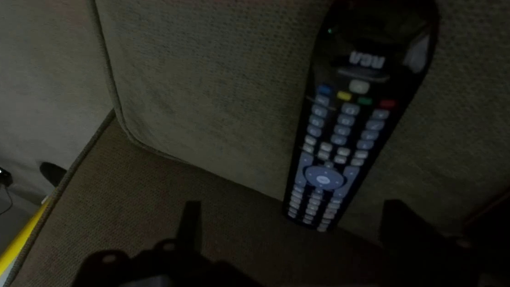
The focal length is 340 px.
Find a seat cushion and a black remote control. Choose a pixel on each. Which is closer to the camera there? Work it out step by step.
Seat cushion: at (127, 188), depth ≈ 38.3 cm
Black remote control: at (376, 41), depth ≈ 13.8 cm
Compare the depths: 13.8 < 38.3
Answer: black remote control
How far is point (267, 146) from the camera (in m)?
0.271
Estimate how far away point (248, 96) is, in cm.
23.1
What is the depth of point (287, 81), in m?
0.205
